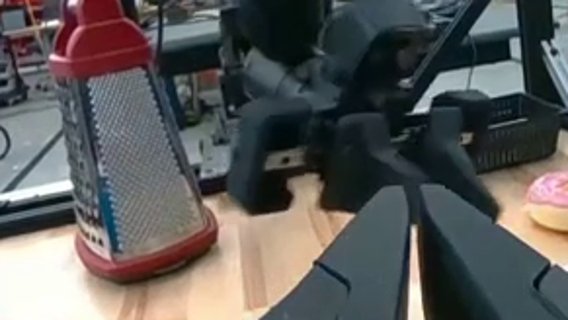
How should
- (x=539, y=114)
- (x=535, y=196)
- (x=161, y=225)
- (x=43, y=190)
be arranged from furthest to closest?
(x=43, y=190) → (x=539, y=114) → (x=161, y=225) → (x=535, y=196)

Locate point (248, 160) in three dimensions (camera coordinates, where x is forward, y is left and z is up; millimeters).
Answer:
(331, 17, 0)

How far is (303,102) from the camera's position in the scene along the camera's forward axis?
34.2 centimetres

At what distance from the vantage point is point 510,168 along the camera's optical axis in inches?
26.27

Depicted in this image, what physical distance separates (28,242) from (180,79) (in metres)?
0.456

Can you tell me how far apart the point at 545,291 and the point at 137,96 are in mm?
525

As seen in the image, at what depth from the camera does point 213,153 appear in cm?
85.8

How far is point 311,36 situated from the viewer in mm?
410

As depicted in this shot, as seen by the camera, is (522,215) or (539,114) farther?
(539,114)

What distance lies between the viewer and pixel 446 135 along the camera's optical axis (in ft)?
1.220

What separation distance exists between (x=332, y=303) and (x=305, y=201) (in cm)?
63.0

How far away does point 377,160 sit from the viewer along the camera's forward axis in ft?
1.096

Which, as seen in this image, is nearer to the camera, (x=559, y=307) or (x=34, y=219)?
(x=559, y=307)

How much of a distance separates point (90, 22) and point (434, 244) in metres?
0.501

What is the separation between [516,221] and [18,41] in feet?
15.521

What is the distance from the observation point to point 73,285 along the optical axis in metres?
0.610

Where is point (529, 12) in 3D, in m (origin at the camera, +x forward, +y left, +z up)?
(0.748, -0.308, 0.183)

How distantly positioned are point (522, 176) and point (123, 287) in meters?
0.403

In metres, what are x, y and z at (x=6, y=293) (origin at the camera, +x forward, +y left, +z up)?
(0.620, 0.249, -0.120)

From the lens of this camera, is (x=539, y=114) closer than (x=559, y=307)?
No

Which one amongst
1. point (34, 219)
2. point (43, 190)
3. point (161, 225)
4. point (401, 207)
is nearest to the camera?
point (401, 207)

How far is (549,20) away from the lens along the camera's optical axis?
757mm

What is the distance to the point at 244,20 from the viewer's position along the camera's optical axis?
41.5cm
